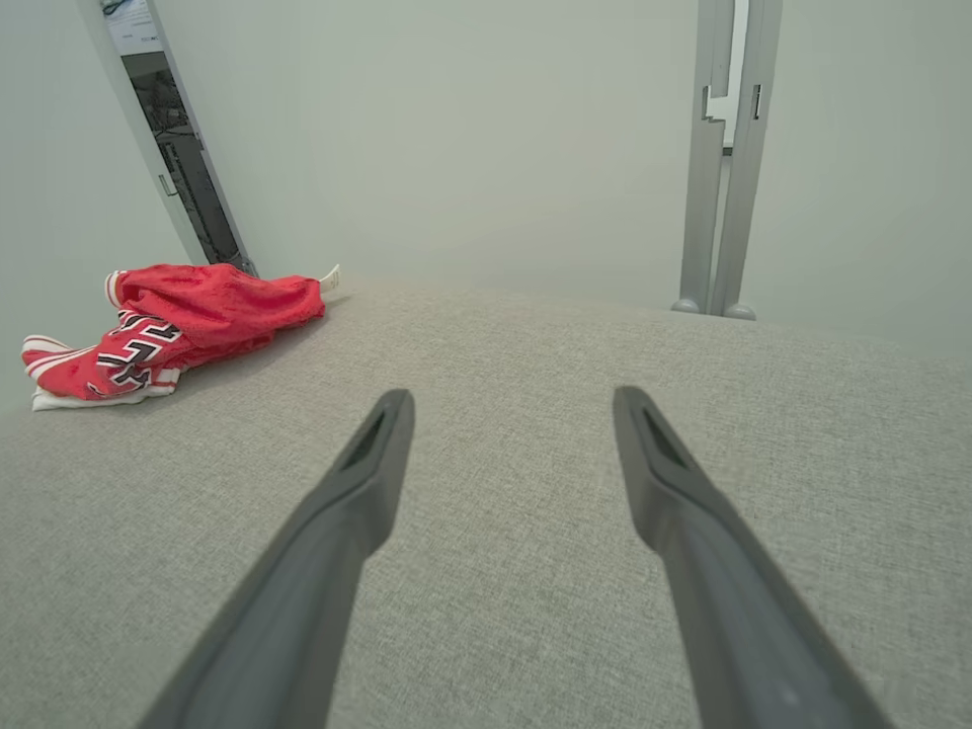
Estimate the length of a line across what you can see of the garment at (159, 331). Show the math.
Real size ≈ 25.6 cm
Endpoints: (23, 351), (324, 308)
Size in the image = √((324 − 23)² + (351 − 308)²) = 304 px
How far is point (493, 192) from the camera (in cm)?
75.6
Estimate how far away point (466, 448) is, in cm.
27.4
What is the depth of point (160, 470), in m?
0.30
